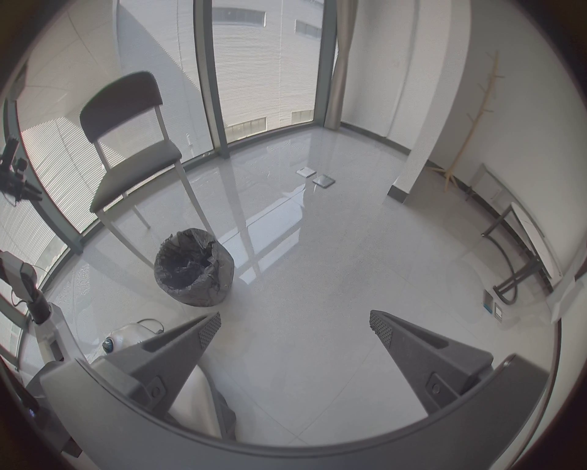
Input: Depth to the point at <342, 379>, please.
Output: 43.8 centimeters
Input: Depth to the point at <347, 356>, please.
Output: 50.0 centimeters
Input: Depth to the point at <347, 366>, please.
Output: 47.4 centimeters
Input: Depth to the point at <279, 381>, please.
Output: 43.8 centimeters
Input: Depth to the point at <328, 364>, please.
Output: 48.5 centimeters
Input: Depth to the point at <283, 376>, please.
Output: 45.2 centimeters
